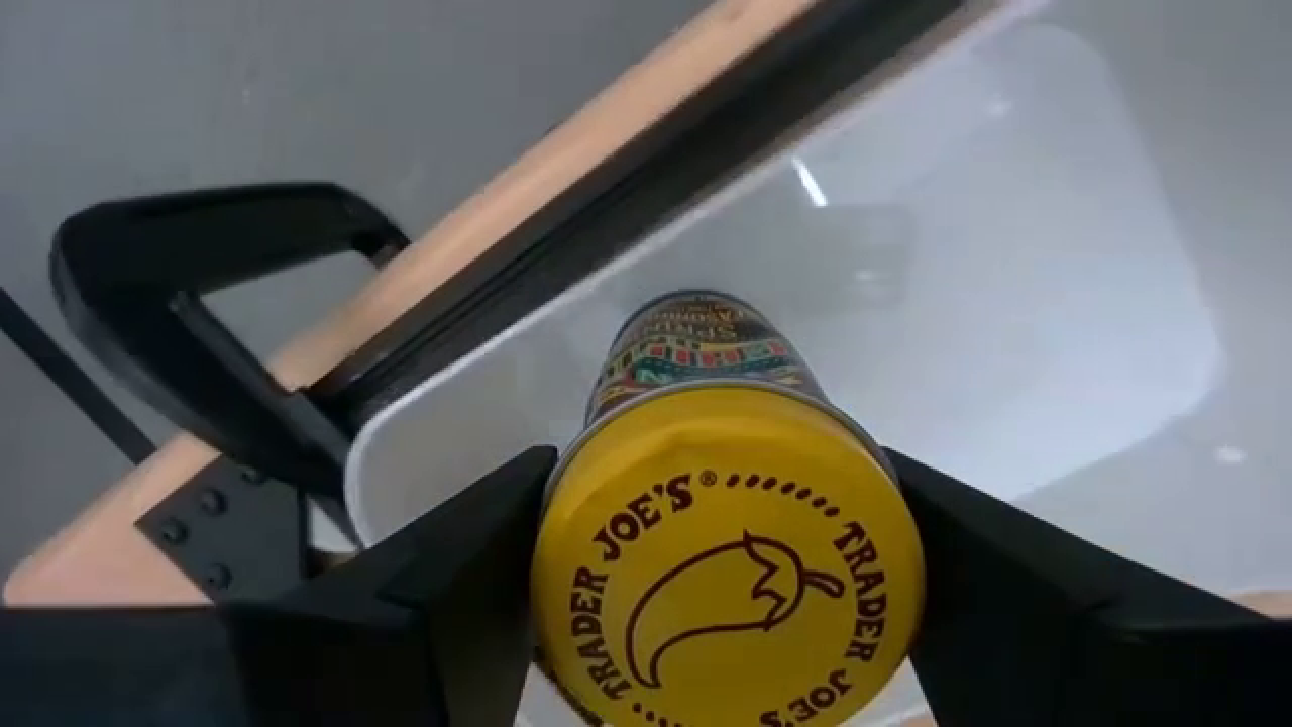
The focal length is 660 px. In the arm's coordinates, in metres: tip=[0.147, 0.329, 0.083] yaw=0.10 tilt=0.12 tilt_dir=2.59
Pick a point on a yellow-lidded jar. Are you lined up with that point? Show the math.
Yellow-lidded jar: pixel (727, 556)
Where the gripper would land: (711, 484)
Error right in the image ≈ 0.002 m
Error up in the image ≈ 0.007 m (measured parallel to the ground, though from here the point appears below the landing spot)
Image right, in the arm's axes = (cos(yaw), sin(yaw)) = (cos(0.10), sin(0.10)) = (0.995, 0.100)
Image up, in the arm's axes = (-sin(yaw), cos(yaw)) = (-0.100, 0.995)
Move = error right × image right + error up × image up = 0.002 × (0.995, 0.100) + 0.007 × (-0.100, 0.995) = (0.001, 0.007) m
Goal = tip + move = (0.147, 0.329) + (0.001, 0.007) = (0.148, 0.336) m
Distance to move = √(0.001² + 0.007²) = 0.007 m
Lined up (within 0.02 m)? 0.007 < 0.02, so yes
